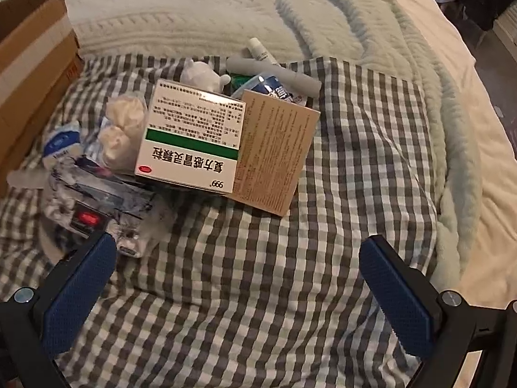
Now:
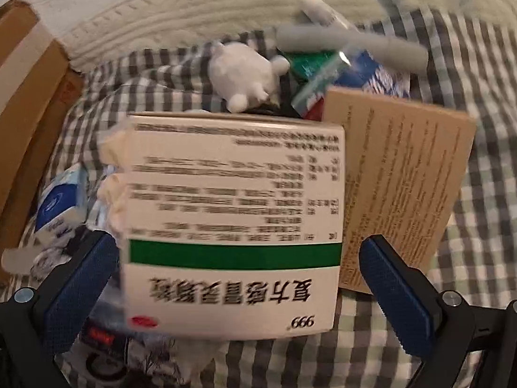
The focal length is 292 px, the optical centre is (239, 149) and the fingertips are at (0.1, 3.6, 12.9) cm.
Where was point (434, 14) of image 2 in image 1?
[331, 61]
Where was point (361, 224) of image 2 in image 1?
[254, 160]
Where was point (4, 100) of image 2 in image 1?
[32, 66]
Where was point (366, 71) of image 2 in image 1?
[270, 86]
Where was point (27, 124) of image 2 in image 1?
[43, 87]
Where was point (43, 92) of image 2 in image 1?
[59, 67]
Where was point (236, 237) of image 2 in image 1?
[193, 135]
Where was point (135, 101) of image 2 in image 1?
[126, 87]
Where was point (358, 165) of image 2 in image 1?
[254, 127]
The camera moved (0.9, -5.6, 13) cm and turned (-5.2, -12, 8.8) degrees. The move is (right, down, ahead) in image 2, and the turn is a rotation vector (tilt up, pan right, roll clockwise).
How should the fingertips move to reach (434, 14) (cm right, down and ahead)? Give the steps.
Same point in image 1: (331, 61)
Lens distortion: too large to triangulate
Depth by eye ≈ 17.8 cm
Right of the camera ≈ 15.7 cm
Down from the camera ≈ -10.9 cm
Offset = (right, down, depth) - fingertips = (15.7, -10.9, 17.8) - (0.1, 3.6, 12.9) = (15.6, -14.5, 4.9) cm
Would closing now pinch that exact spot? no
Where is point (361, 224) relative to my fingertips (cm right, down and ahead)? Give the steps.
Same point in image 1: (254, 160)
Lens distortion: significant, but it mostly cancels in the depth
Corrected for the turn = (254, 160) rotated by (5.2, 12, -8.8) degrees = (316, 126)
Parallax in y = 126 - 224 = -98 px
Pixels from centre = 126 - 149 = -23 px
Depth = (focal length · move down - pixels from centre · move ahead) / parallax = (292 · (-5.6) - (-23) · 13) / (-98) = (-1635.2 - (-299)) / (-98) = -1336.2 / (-98) = 13.6 cm
Right of the camera ≈ 6.2 cm
Down from the camera ≈ 3.8 cm
Offset = (right, down, depth) - fingertips = (6.2, 3.8, 13.6) - (0.1, 3.6, 12.9) = (6.1, 0.2, 0.7) cm
Would closing now pinch that exact spot? no
